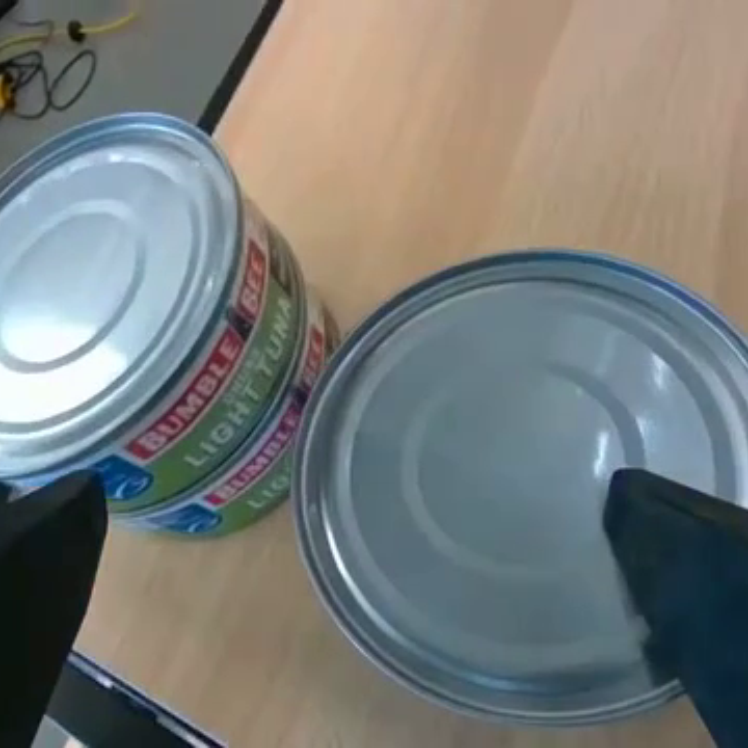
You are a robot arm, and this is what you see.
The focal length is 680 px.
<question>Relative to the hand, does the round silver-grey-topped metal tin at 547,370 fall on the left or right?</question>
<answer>Pretty sure it's right.</answer>
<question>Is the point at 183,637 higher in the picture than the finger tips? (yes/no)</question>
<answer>No.</answer>
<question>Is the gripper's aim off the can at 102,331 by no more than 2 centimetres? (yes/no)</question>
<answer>no</answer>
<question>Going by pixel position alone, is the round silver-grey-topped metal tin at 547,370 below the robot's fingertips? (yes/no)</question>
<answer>No.</answer>
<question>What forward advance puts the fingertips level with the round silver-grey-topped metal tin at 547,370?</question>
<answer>I'd say 1 centimetre.</answer>
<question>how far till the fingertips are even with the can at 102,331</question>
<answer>About 2 centimetres along the axis.</answer>
